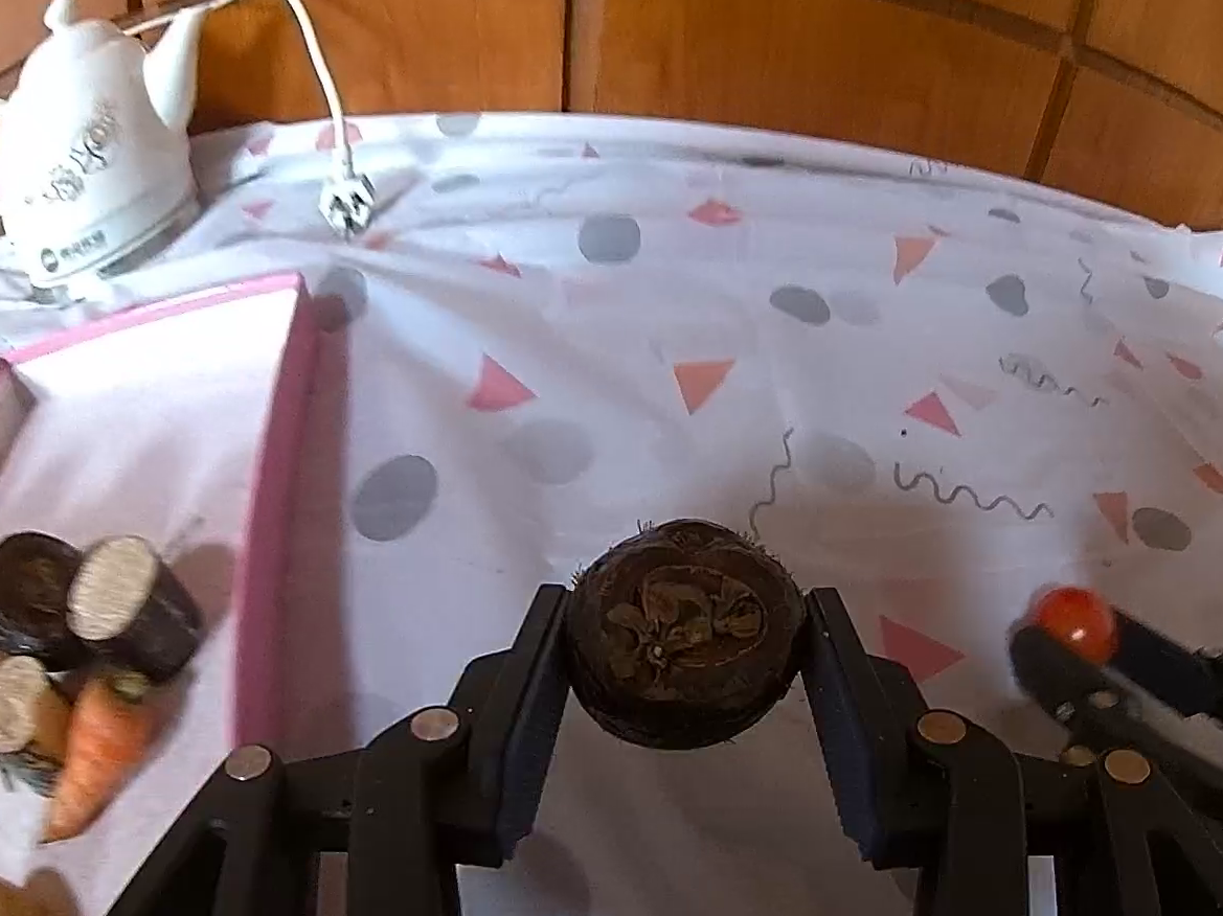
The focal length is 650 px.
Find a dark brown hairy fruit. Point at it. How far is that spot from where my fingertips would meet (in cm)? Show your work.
Where the fingertips would meet: at (683, 599), depth ≈ 13.1 cm
Dark brown hairy fruit: at (681, 625), depth ≈ 10.1 cm
Ahead = object depth - fingertip depth = 10.1 - 13.1 = -3.0 cm
Right of the fingertips ≈ 0.0 cm
Down from the fingertips ≈ -0.3 cm
Distance = √(ahead² + right² + down²) = √((-3.0)² + 0.0² + (-0.3)²) = 3.0 cm
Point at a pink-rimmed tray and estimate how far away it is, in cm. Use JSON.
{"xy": [158, 422], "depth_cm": 19.3}
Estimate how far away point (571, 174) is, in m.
0.382
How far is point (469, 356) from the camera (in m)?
0.239
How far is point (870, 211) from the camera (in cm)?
38.6
